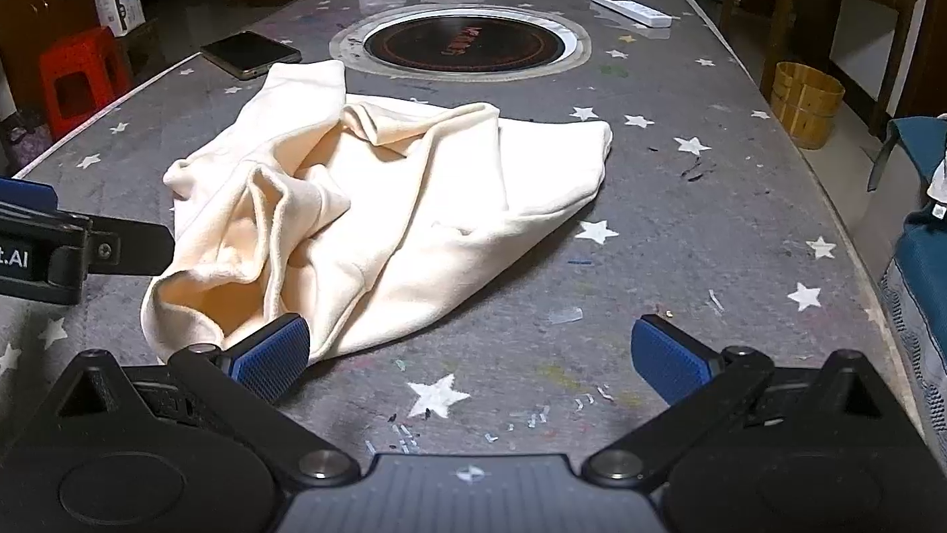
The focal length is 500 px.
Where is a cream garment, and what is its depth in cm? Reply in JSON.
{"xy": [449, 207], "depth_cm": 26.1}
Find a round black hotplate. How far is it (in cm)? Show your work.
Position in the image: (453, 43)
Opposite edges: (365, 43), (563, 43)
Span in pixels = 563 - 365 = 198 px
Physical span ~ 23.8 cm
Distance from the camera = focal length * physical span / span in pixels = 500 * 23.8 / 198 = 60.1 cm
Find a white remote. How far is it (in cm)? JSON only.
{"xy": [631, 10], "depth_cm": 67.6}
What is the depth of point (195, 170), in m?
0.297
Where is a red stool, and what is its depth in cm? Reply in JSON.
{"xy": [84, 70], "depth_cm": 146.4}
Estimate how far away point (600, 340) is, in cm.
21.7
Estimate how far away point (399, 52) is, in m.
0.546
